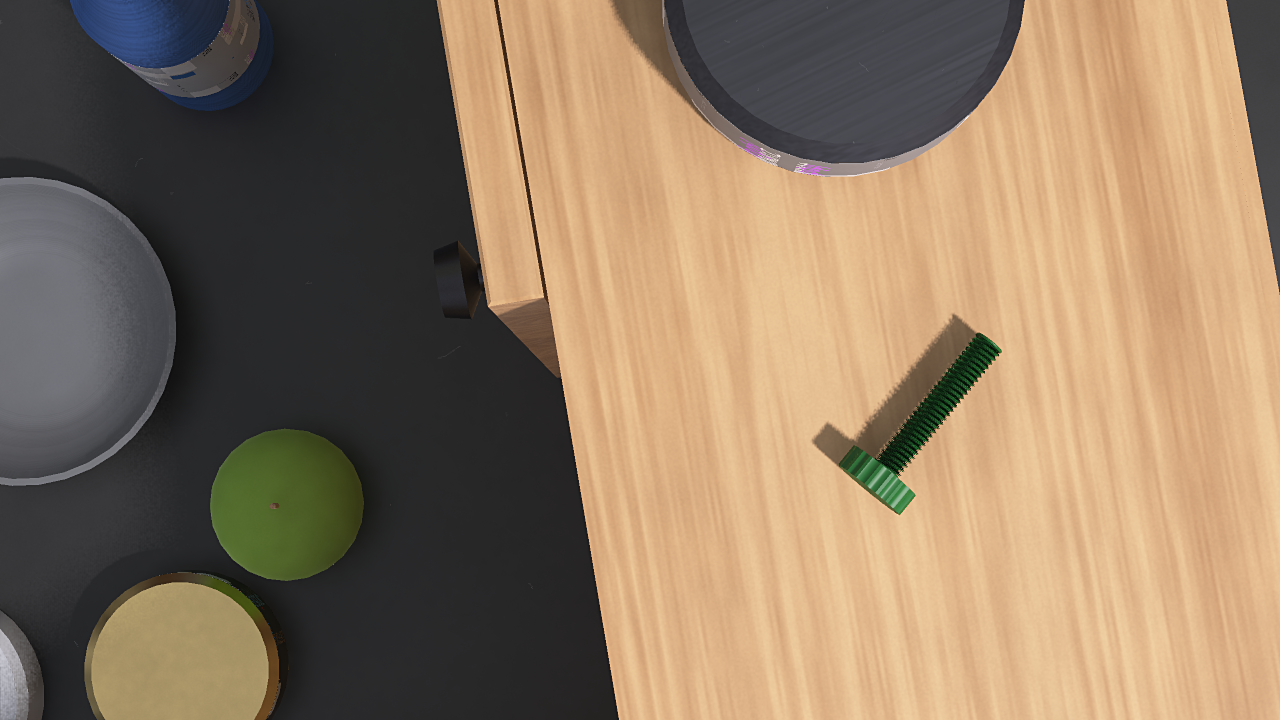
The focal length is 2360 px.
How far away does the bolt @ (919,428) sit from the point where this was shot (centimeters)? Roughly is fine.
57 cm

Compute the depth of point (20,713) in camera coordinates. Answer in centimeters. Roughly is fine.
103 cm

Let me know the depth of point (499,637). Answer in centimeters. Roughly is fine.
106 cm

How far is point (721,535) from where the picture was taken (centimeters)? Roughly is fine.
58 cm

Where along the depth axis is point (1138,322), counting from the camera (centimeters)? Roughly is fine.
58 cm

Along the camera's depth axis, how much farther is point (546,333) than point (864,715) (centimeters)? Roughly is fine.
15 cm

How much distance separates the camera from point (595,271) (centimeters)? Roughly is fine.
58 cm

